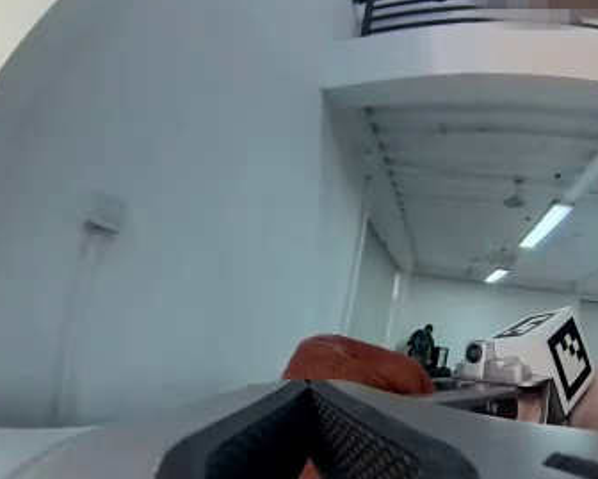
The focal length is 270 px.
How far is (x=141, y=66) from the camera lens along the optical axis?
23.27 inches

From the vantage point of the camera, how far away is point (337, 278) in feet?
6.25

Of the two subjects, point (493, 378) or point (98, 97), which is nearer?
point (493, 378)

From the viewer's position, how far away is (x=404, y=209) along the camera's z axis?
310.5 cm

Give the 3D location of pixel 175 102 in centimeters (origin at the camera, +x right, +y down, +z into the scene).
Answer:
(-36.1, -40.2, 70.2)

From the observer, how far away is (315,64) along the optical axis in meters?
1.40

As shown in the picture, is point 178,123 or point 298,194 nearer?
point 178,123

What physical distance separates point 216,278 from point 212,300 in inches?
2.98

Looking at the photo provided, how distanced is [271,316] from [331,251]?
2.361ft

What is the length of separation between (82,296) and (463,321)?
17.840 ft

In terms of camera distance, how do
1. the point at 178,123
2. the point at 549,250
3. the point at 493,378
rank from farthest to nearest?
the point at 549,250, the point at 178,123, the point at 493,378

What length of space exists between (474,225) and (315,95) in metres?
2.62

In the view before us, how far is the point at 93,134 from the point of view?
0.52 meters

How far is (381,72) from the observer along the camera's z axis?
4.237 ft

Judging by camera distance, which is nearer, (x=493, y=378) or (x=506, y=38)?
(x=493, y=378)

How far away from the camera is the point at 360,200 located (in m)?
2.24

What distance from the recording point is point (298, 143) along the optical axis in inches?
51.37

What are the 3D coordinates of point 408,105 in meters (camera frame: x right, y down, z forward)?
(0.763, -0.945, 1.705)

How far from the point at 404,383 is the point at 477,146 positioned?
2.28m

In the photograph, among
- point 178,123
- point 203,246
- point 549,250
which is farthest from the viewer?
point 549,250

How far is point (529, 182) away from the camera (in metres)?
1.94

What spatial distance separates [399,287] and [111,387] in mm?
5047

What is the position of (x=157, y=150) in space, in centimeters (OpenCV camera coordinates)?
(-38.9, -24.7, 67.6)
